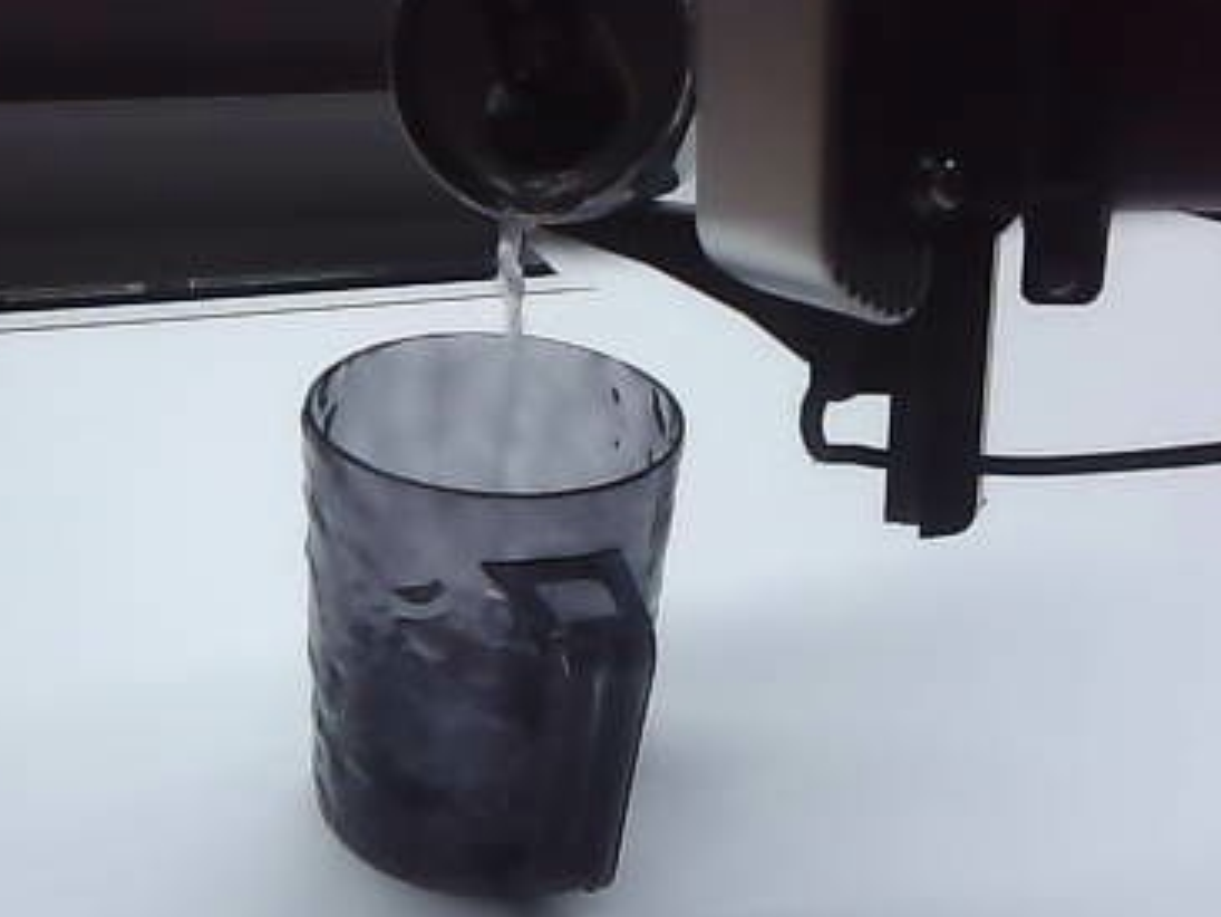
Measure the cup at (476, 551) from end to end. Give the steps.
True span ~ 11.8 cm
Edge pixels: (433, 885), (504, 337)
Span in pixels = sqrt((504 - 433)**2 + (885 - 337)**2) = 553 px
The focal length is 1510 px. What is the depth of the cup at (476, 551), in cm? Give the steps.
Distance from the camera = focal length * true span / span in pixels = 1510 * 11.8 / 553 = 32.2 cm
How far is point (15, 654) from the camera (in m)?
0.388
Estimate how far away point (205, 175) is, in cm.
65.2
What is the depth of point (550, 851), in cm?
31.0
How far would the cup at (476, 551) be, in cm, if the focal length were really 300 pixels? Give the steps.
Distance from the camera = focal length * true span / span in pixels = 300 * 11.8 / 553 = 6.4 cm
